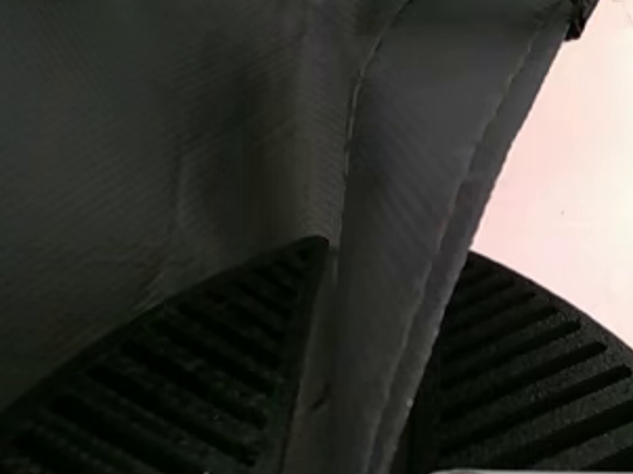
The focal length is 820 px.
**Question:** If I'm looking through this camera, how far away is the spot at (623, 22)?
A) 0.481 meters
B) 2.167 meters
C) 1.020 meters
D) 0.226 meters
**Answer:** A)

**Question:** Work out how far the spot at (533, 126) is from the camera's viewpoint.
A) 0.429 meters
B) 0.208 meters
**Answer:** A)

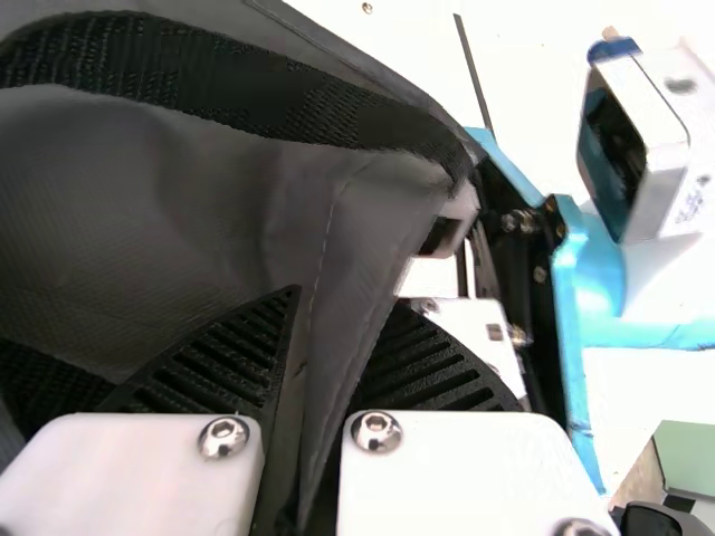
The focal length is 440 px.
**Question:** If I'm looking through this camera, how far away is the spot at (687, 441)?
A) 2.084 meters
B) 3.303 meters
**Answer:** A)

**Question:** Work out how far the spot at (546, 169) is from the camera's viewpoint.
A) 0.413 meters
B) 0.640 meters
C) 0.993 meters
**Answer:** B)

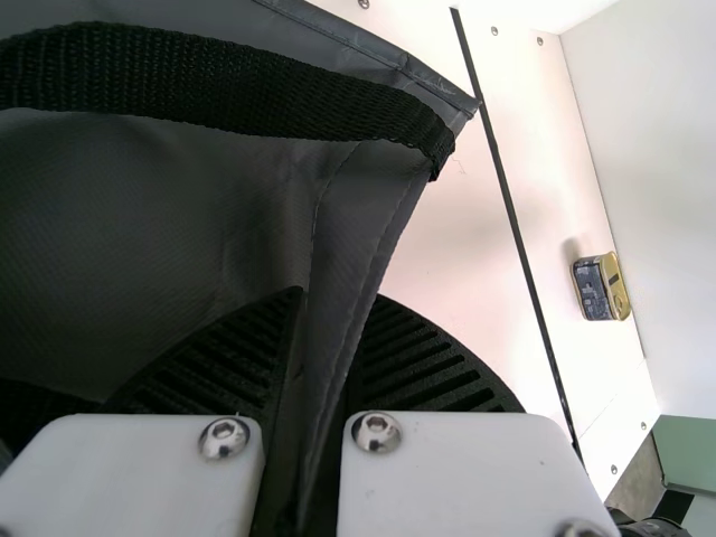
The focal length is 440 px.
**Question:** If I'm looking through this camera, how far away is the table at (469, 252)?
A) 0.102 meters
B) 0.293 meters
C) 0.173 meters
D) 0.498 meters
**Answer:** D)

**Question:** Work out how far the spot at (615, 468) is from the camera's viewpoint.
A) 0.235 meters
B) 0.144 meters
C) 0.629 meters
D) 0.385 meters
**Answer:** C)

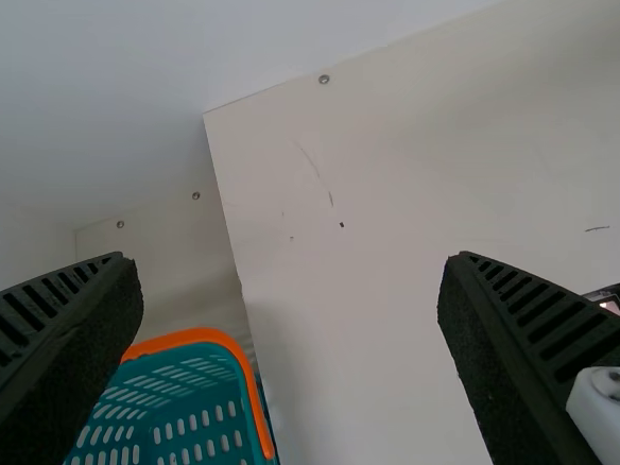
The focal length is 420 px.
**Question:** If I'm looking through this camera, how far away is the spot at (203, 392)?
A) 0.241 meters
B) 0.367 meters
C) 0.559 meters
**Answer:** C)

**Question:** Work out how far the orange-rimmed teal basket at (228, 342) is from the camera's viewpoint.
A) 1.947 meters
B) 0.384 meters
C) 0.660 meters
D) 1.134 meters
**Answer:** B)

